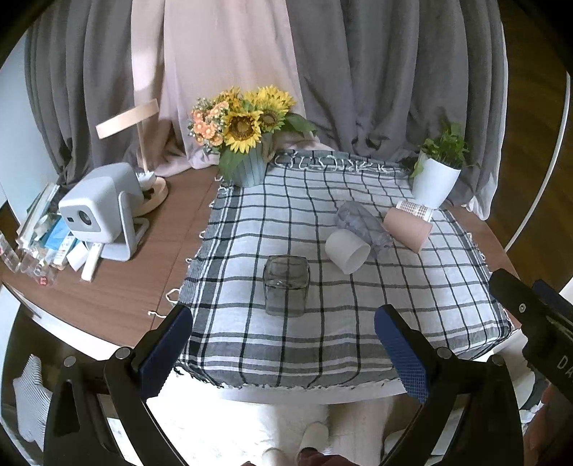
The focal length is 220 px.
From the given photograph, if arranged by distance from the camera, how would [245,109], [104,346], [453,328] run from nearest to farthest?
1. [104,346]
2. [453,328]
3. [245,109]

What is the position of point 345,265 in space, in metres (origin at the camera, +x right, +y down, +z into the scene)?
(0.101, 0.056, 0.372)

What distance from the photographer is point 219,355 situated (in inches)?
11.15

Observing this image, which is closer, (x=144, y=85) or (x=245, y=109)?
(x=245, y=109)

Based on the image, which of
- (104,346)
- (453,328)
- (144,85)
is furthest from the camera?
(144,85)

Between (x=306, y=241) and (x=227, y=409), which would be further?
(x=227, y=409)

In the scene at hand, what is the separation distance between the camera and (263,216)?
51.2cm

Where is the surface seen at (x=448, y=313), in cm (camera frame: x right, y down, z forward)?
(31.7, 15.2, 32.7)

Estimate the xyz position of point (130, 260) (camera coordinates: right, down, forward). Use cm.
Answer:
(-35.0, 5.9, 40.8)

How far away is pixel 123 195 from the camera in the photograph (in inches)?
14.01

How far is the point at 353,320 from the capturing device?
331 millimetres

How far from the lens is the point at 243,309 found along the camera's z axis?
1.126 ft

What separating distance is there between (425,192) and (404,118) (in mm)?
235

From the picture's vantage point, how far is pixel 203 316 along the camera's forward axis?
0.329 metres

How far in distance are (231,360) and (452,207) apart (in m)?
0.772

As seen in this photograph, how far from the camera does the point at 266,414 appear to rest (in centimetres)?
73.7

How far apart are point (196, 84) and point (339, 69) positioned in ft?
1.276

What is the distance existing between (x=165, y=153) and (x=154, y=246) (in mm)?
421

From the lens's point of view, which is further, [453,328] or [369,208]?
[369,208]

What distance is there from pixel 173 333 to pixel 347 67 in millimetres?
651

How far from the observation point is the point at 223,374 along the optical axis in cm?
27.3

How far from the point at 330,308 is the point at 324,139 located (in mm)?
584

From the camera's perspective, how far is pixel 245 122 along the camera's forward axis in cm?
41.5
